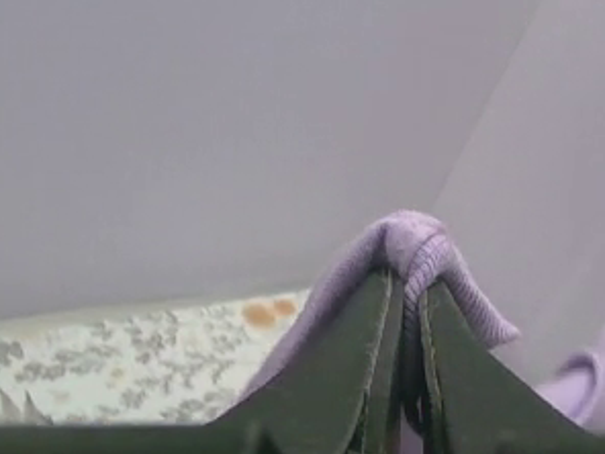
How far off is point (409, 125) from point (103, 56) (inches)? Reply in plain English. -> From point (103, 56) to point (409, 125) it is 16.0 in.
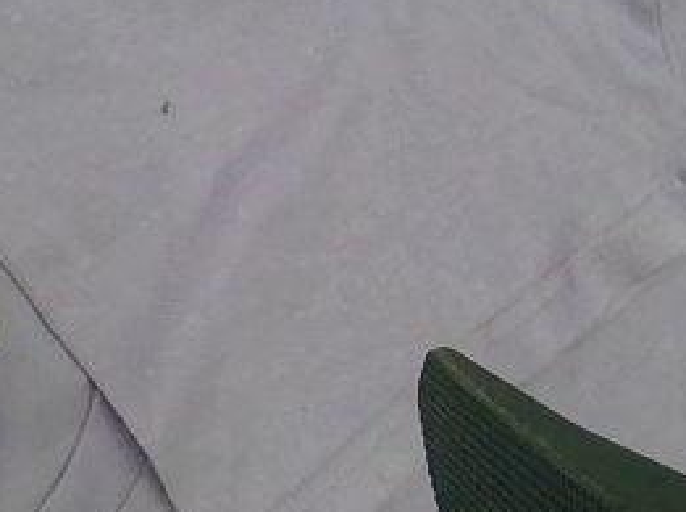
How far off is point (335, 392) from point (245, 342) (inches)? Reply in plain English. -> From point (245, 342) to point (335, 392) it is 1.1 in.
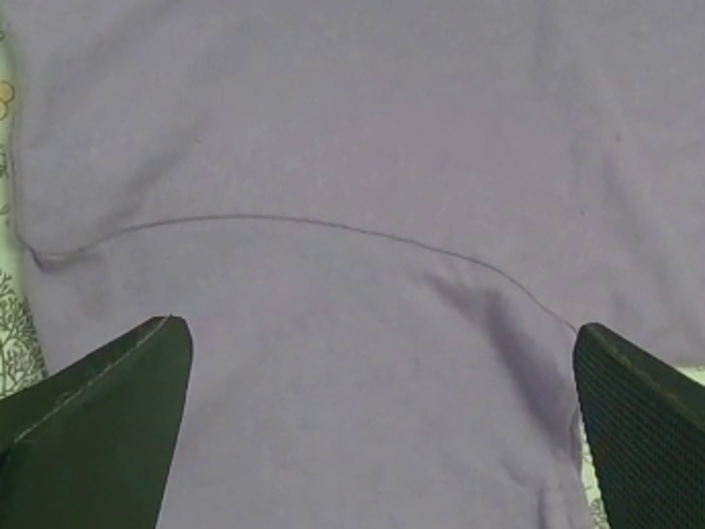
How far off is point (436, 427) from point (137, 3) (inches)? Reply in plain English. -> From point (137, 3) to point (436, 427) it is 7.4 in.
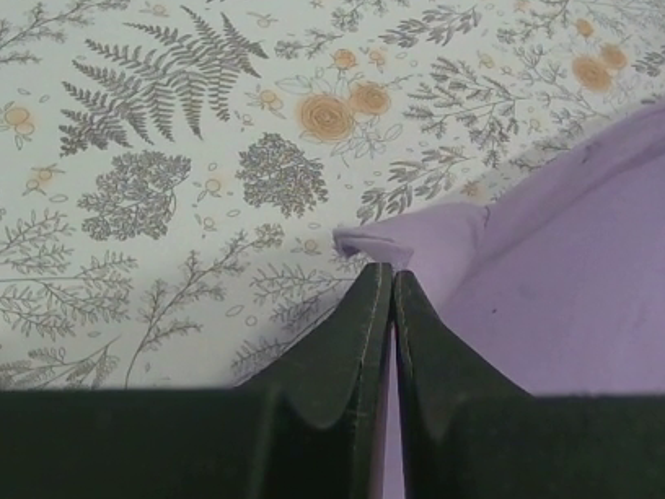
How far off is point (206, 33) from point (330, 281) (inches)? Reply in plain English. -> From point (330, 281) to point (206, 33) it is 7.9 in.
